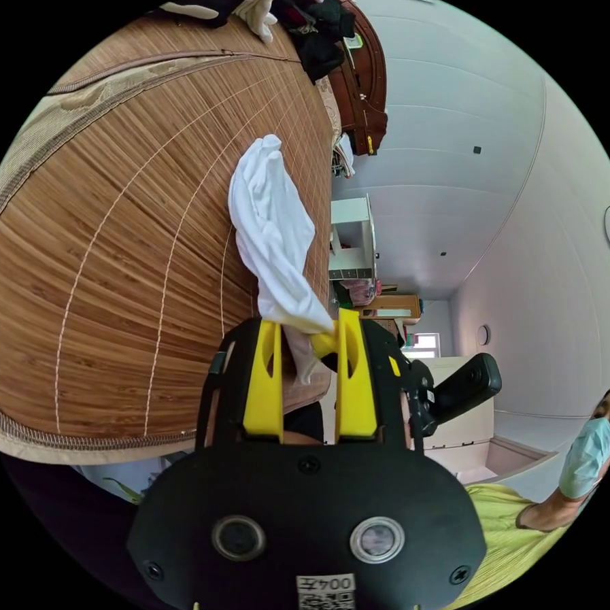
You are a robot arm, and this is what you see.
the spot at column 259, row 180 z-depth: 25.8 cm
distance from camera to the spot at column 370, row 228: 170.4 cm
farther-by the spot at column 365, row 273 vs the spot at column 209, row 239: 237.9 cm
